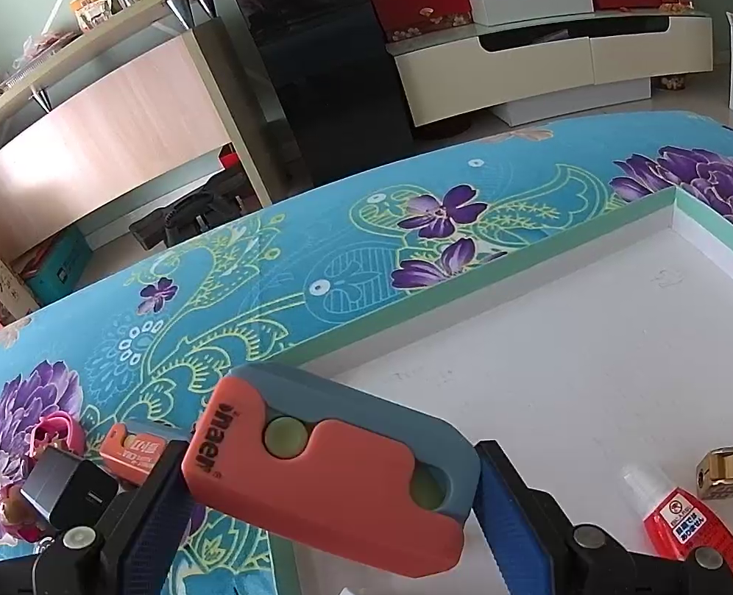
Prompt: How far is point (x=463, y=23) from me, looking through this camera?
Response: 48.3 inches

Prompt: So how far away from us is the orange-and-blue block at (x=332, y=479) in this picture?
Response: 3.7 inches

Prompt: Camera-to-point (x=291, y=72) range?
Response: 42.6 inches

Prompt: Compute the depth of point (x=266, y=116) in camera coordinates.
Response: 56.5 inches

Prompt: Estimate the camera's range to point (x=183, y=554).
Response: 7.6 inches

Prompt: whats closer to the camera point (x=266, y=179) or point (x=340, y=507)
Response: point (x=340, y=507)

